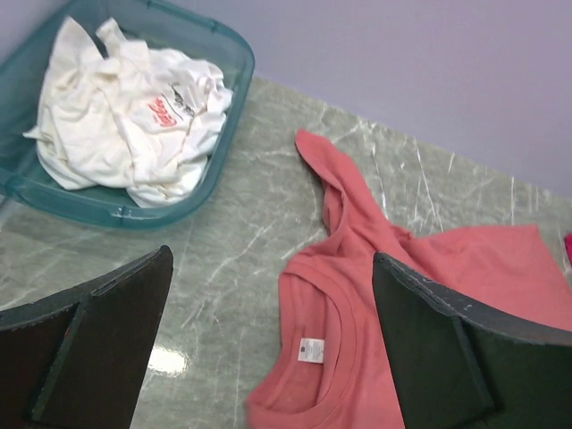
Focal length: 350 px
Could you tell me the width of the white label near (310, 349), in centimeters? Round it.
3 centimeters
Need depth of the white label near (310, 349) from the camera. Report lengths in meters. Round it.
0.41 meters
